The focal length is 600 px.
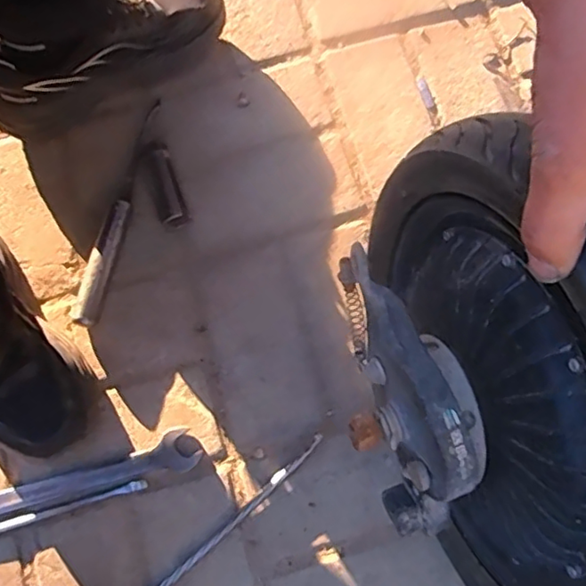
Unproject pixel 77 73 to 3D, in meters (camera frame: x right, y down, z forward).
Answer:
(-0.213, -0.217, 0.591)

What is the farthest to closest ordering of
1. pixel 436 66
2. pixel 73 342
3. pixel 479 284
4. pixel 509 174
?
pixel 436 66 > pixel 73 342 > pixel 479 284 > pixel 509 174

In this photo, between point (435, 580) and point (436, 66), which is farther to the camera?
point (436, 66)

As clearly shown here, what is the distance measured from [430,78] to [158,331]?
396 mm

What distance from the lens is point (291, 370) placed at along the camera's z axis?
57.9cm

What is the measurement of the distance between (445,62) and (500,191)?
41.1 cm

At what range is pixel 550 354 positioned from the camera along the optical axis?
0.989 ft

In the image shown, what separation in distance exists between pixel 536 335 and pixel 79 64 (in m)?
0.498

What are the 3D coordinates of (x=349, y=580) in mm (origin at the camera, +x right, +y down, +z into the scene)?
(50, 254, 528)

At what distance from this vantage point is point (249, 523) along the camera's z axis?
0.540 meters

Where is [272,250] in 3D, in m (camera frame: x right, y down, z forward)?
(-0.021, -0.043, 0.607)

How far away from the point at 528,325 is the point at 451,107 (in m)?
0.395

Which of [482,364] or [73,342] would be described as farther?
[73,342]

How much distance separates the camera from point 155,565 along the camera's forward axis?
532 mm

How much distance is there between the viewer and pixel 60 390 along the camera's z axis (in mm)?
524

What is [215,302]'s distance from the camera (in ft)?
1.958

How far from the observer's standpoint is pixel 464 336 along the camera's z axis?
36.3cm

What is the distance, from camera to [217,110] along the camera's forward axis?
650 millimetres

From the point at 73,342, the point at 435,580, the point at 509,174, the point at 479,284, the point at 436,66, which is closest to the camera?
the point at 509,174

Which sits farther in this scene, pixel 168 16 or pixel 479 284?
pixel 168 16

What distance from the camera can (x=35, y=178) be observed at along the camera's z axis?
2.075 ft

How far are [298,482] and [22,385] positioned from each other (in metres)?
0.261

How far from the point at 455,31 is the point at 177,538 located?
0.600 m
